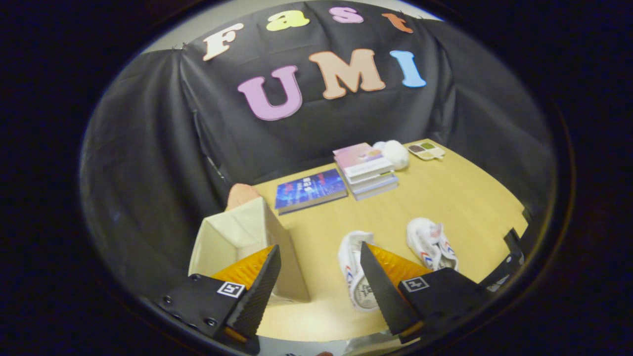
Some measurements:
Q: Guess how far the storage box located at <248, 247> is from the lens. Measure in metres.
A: 0.433 m
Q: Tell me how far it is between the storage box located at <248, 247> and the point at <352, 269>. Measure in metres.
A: 0.331 m
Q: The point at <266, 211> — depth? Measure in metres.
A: 0.350 m
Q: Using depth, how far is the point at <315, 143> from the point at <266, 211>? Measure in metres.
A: 0.600 m
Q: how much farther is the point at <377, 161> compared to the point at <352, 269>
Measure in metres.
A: 0.249 m
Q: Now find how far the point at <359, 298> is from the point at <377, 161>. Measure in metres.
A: 0.463 m
